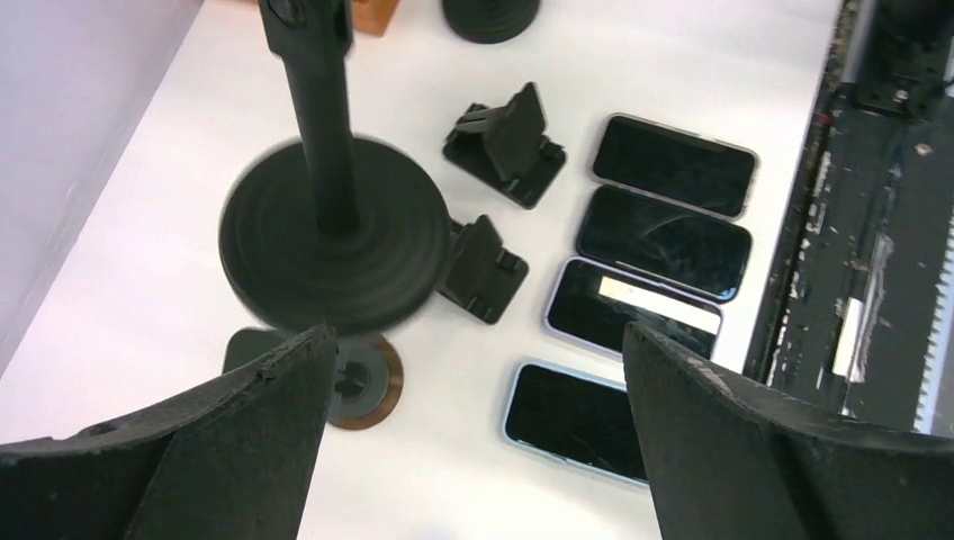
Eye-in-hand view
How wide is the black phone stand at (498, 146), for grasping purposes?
My estimate is 10.6 centimetres.
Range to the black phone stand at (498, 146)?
Approximately 41.2 centimetres.
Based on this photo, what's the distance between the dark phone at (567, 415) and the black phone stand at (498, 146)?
I'd say 24.0 centimetres.
